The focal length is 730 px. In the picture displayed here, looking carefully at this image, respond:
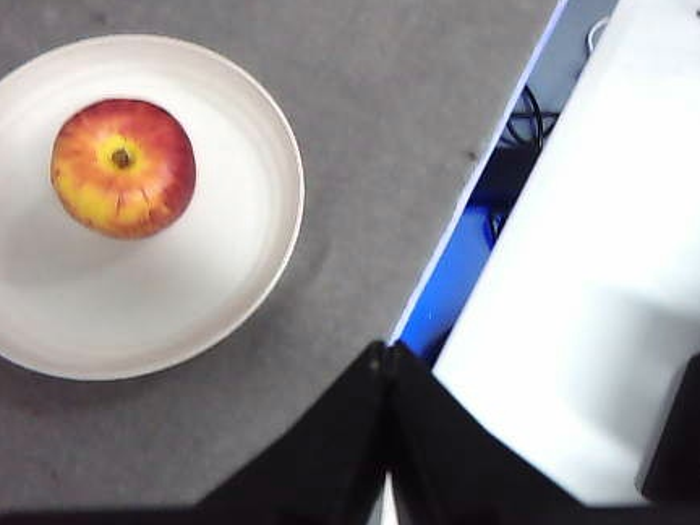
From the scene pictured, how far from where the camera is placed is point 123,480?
389 mm

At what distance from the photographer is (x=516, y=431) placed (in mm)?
400

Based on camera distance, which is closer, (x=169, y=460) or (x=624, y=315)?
(x=169, y=460)

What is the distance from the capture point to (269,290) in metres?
0.418

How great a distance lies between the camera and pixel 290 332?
0.411 metres

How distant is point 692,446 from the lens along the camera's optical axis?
378 millimetres

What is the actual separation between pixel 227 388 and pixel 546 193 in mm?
218

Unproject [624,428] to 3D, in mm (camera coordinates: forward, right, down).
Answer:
(400, 149, 90)

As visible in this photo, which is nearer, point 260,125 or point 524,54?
point 260,125

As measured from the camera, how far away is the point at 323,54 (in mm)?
464

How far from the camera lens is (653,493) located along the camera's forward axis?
38.1cm

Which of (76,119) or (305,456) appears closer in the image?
(305,456)

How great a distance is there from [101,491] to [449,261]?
224 millimetres

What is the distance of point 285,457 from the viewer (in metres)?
0.091

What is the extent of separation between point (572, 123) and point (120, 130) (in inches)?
10.59

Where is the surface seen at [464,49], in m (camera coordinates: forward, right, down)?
(0.465, 0.074, -0.138)

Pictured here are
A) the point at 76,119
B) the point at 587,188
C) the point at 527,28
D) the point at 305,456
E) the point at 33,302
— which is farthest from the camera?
the point at 527,28

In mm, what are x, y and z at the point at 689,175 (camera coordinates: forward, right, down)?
(443, 209, -53)

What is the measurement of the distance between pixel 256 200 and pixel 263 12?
0.439 feet

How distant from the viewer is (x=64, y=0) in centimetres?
47.4

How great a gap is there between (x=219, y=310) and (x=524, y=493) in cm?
33.9

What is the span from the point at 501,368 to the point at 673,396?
0.313 ft

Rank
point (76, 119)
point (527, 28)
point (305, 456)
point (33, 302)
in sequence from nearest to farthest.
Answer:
point (305, 456) < point (76, 119) < point (33, 302) < point (527, 28)
